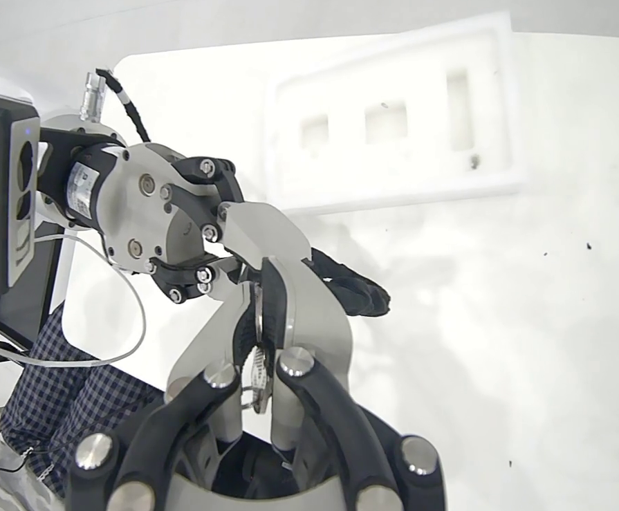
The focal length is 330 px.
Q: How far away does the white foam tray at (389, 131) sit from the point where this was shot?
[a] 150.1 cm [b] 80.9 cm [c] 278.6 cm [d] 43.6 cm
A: d
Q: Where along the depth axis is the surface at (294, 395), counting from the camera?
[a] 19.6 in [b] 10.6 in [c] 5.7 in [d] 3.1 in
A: d
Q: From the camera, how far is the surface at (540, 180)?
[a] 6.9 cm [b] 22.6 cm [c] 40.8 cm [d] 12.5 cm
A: c
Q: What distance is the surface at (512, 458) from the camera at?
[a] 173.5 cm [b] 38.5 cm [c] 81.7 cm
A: b
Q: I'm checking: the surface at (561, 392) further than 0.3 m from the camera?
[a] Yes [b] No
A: a
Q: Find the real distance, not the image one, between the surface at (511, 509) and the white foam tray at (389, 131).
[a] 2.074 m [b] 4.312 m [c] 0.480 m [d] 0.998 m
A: c
